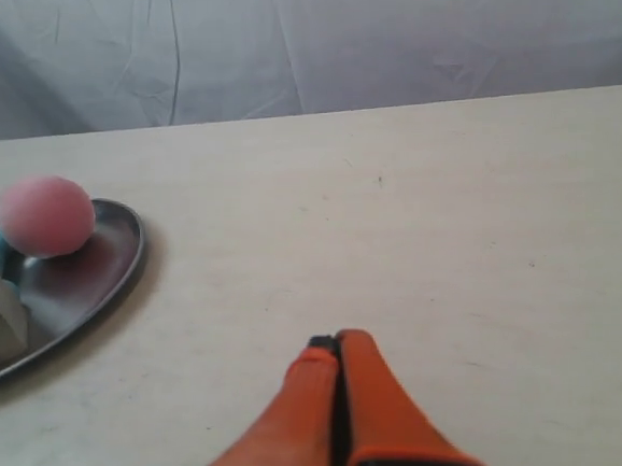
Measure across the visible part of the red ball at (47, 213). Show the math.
True span ≈ 7.0 cm
Endpoints: (47, 177), (47, 256)
Apparent span = 256 − 177 = 79 px
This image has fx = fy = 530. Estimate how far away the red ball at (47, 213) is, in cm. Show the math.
Depth = focal length × true span / apparent span = 530 × 7.0 / 79 = 47.0 cm
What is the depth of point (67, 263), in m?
0.48
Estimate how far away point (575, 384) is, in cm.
30.1
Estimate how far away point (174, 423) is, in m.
0.32
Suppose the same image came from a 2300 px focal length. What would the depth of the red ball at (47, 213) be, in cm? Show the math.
Depth = focal length × true span / apparent span = 2300 × 7.0 / 79 = 203.8 cm
